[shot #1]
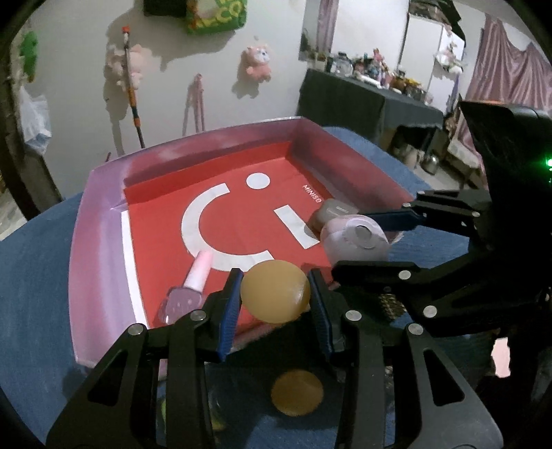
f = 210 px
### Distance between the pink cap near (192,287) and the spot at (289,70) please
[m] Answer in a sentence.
In the real scene, the pink cap near (192,287) and the spot at (289,70) are separated by 1.519 m, point to point.

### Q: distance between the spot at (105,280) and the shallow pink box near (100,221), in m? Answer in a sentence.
As the crow flies, the spot at (105,280) to the shallow pink box near (100,221) is 0.076 m.

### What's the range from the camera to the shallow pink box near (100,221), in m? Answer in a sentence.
The shallow pink box near (100,221) appears at a camera distance of 0.185 m.

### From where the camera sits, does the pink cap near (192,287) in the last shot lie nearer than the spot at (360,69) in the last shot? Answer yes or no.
Yes.

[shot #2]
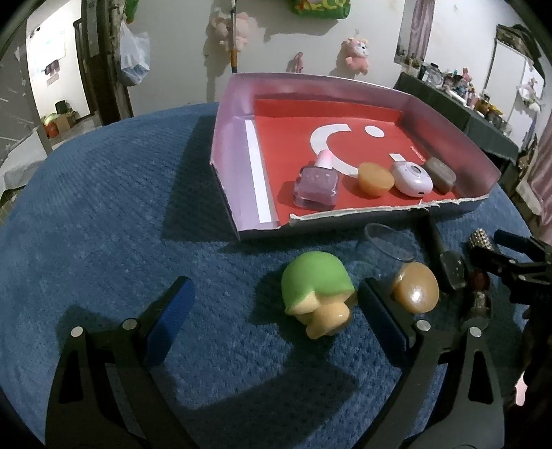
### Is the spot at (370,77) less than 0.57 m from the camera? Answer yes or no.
No.

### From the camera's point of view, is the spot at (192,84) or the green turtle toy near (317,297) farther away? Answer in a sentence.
Measured from the camera, the farther of the green turtle toy near (317,297) and the spot at (192,84) is the spot at (192,84).

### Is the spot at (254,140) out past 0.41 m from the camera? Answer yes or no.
No.

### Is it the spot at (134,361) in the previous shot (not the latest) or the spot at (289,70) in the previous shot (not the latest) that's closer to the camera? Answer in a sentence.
Comparing the spot at (134,361) in the previous shot (not the latest) with the spot at (289,70) in the previous shot (not the latest), the nearer to the camera is the spot at (134,361) in the previous shot (not the latest).

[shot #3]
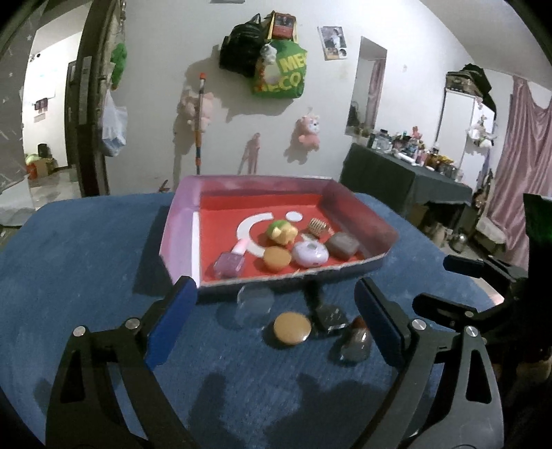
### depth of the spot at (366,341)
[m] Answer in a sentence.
The spot at (366,341) appears at a camera distance of 0.171 m.

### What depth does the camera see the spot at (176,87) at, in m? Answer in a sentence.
From the lens, the spot at (176,87) is about 1.021 m away.

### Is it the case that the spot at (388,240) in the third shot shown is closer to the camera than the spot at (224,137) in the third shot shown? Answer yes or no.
Yes.

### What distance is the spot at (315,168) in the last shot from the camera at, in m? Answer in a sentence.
The picture puts the spot at (315,168) in the last shot at a depth of 1.606 m.

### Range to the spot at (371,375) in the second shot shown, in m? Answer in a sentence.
Measured from the camera, the spot at (371,375) in the second shot shown is 0.092 m away.

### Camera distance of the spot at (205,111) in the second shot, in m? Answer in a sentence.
The camera sees the spot at (205,111) in the second shot at a depth of 0.304 m.

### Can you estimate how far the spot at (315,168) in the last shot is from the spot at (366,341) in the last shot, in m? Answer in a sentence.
The segment joining the spot at (366,341) in the last shot and the spot at (315,168) in the last shot has a length of 1.544 m.

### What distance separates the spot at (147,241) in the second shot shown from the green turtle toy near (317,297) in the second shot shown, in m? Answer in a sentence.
distance from the spot at (147,241) in the second shot shown to the green turtle toy near (317,297) in the second shot shown is roughly 0.130 m

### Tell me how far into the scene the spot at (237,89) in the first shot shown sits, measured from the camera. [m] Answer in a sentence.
Along the camera's viewing axis, the spot at (237,89) in the first shot shown is 1.138 m out.

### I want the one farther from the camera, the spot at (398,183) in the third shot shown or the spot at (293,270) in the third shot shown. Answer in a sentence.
Out of the spot at (398,183) in the third shot shown and the spot at (293,270) in the third shot shown, the one further from the camera is the spot at (398,183) in the third shot shown.

